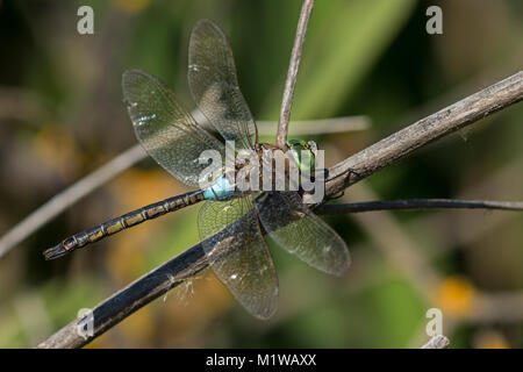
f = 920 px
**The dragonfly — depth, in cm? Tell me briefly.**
The dragonfly appears at a camera distance of 22.3cm.

